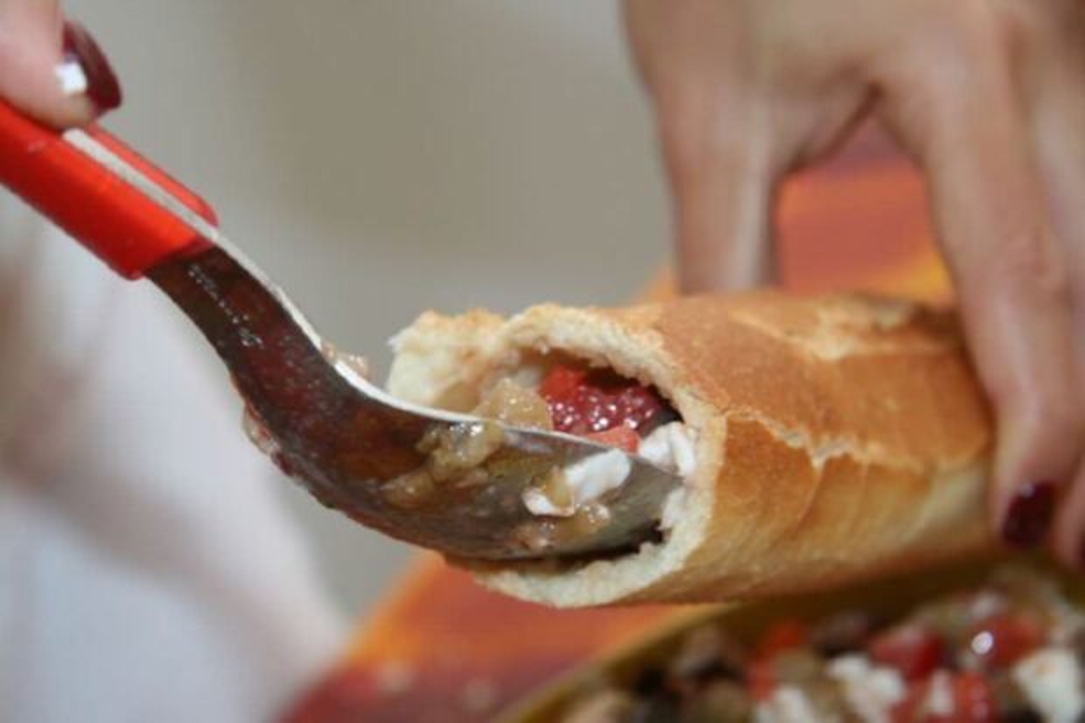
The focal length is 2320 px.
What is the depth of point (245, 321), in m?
0.369
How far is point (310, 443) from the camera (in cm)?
38.1
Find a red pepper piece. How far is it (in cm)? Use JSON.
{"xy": [909, 650], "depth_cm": 53.7}
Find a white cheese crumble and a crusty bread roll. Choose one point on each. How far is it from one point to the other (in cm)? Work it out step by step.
White cheese crumble: pixel (583, 484), depth ≈ 39.0 cm
Crusty bread roll: pixel (767, 435), depth ≈ 41.1 cm
Difference across the image ≈ 3.4 cm
Depth difference = 41.1 - 39.0 = 2.1 cm
Distance = √(difference across the image² + depth difference²) = √(3.4² + 2.1²) = 4.0 cm
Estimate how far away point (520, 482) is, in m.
0.388
